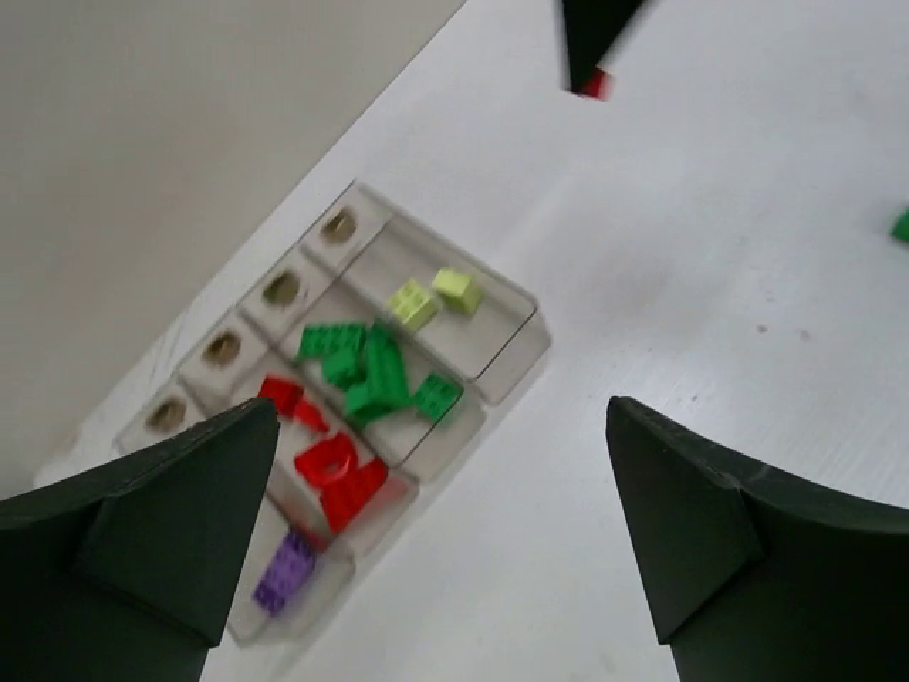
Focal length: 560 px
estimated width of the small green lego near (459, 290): 0.044 m
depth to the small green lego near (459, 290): 0.460 m
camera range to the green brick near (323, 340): 0.512 m
